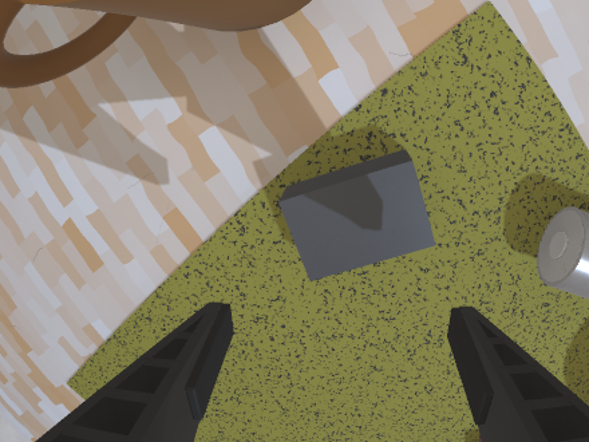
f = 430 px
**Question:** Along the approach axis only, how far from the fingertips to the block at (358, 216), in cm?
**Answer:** 4.0 centimetres

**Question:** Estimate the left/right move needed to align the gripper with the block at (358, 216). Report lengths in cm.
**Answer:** right: 0.6 centimetres

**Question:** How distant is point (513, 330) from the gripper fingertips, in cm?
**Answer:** 11.1 centimetres

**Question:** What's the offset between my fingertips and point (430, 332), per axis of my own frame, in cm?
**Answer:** right: 4.1 centimetres; down: 4.7 centimetres; forward: 5.9 centimetres

